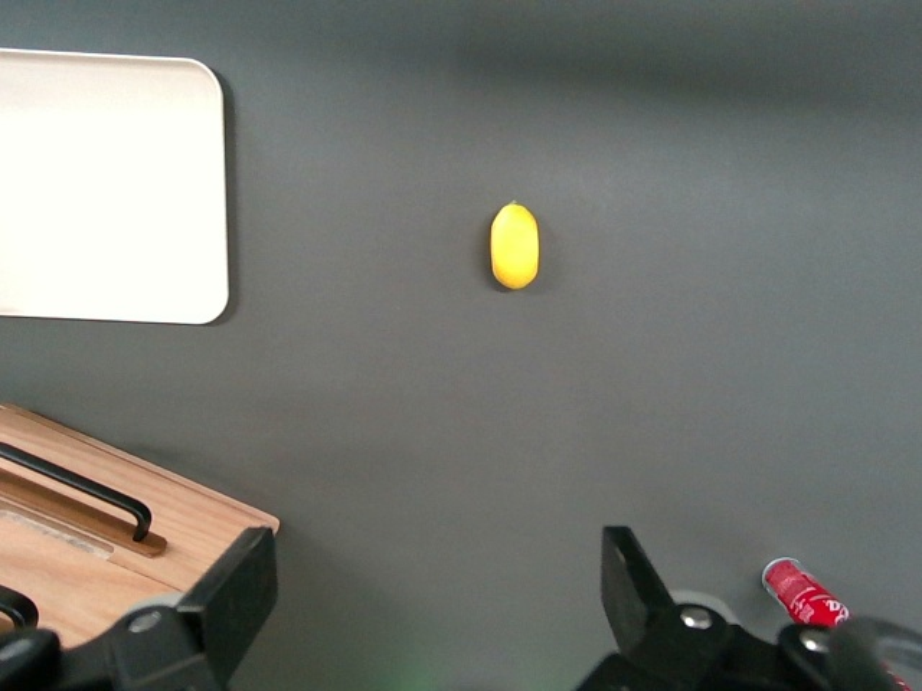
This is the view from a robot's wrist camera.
Someone wants to drag the wooden two-drawer cabinet seen at (87, 534) to the red coke bottle. Do they drag it right or left in the picture?
right
Is the red coke bottle to the right of the cream-white tray seen at (103, 189) or to the left of it, in the image?
right
Based on the photo, is the yellow lemon too wide to grip with fingers that open to 2 cm?
yes
